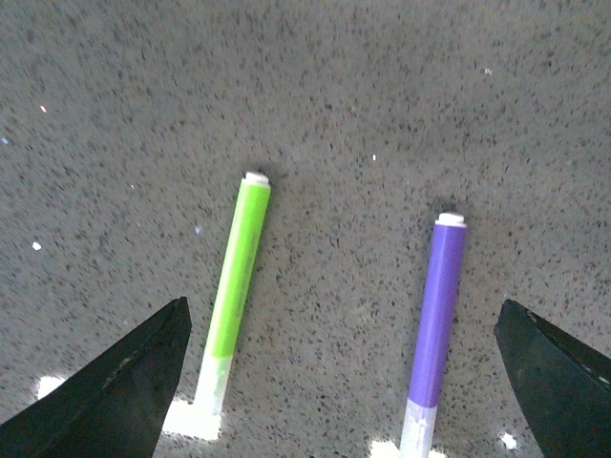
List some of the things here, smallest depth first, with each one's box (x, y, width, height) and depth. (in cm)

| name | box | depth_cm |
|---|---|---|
| purple marker | [400, 213, 67, 245] | 18.2 |
| green marker | [193, 172, 78, 245] | 19.0 |

